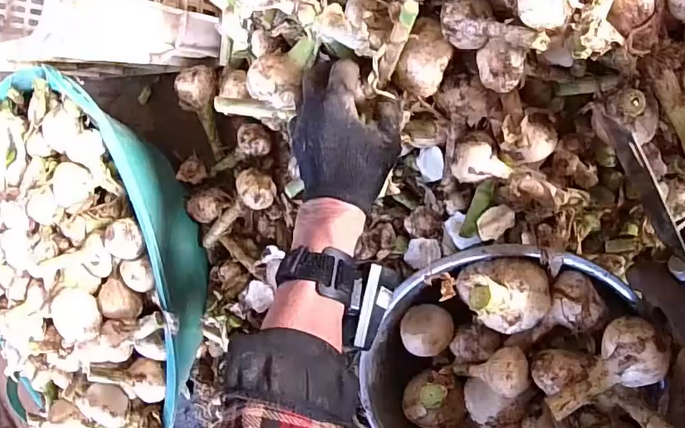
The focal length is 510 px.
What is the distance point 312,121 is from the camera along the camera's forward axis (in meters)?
0.395

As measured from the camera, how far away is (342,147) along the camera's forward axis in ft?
1.241

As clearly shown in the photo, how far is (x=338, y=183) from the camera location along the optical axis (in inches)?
14.95

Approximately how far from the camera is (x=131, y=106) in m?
0.711

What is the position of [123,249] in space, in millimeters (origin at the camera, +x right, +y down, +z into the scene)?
(-235, 45, 510)

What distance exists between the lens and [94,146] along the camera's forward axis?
0.526 meters

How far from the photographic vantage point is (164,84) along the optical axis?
26.70 inches

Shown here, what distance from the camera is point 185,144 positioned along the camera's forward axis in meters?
0.668

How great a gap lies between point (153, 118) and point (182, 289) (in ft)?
0.873

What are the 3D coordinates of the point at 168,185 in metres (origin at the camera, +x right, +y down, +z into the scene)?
(-0.223, -0.029, 0.624)

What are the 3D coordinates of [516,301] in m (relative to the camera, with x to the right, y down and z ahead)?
(0.128, 0.069, 0.367)

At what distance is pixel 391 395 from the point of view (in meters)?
0.469

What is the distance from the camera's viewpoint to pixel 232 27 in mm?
578

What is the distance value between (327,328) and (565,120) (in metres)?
0.292

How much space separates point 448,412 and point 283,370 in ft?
0.715

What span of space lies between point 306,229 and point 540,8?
22.4cm
